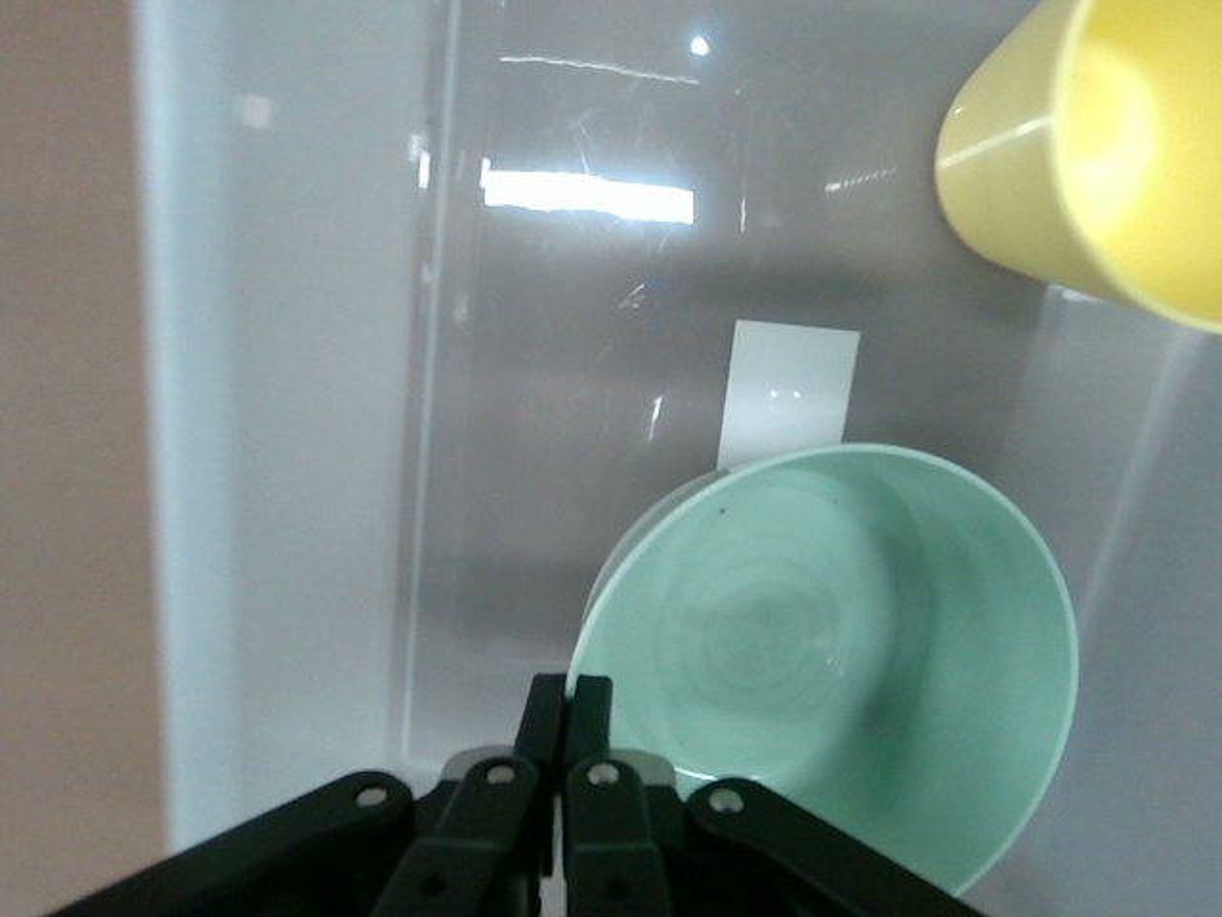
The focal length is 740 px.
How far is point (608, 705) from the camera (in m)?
0.149
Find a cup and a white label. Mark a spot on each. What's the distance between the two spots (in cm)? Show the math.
Cup: at (1108, 151), depth: about 19.0 cm
White label: at (791, 390), depth: about 21.6 cm
Offset in the image plane: about 9.7 cm
Depth offset = 21.6 - 19.0 = 2.6 cm
Straight-line distance = sqrt(offset in the image plane^2 + depth offset^2) = sqrt(9.7^2 + 2.6^2) = 10.0 cm
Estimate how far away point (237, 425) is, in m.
0.225
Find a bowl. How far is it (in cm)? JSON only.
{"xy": [842, 629], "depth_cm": 21.6}
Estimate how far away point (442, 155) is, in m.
0.204
